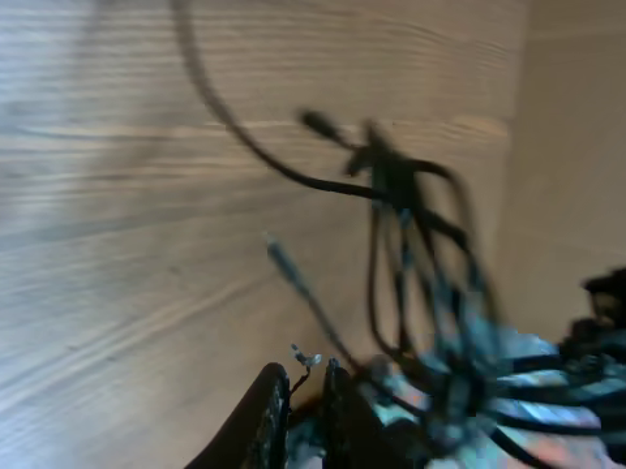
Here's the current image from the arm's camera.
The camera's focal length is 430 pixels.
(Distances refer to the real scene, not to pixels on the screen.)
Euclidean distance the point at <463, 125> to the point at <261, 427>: 72.4 centimeters
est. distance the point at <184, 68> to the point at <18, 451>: 33.4 centimeters
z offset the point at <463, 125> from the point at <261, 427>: 64.2 centimeters
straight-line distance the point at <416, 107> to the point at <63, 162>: 46.1 centimeters
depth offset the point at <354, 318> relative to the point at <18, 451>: 27.7 centimeters
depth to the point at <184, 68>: 35.4 centimeters
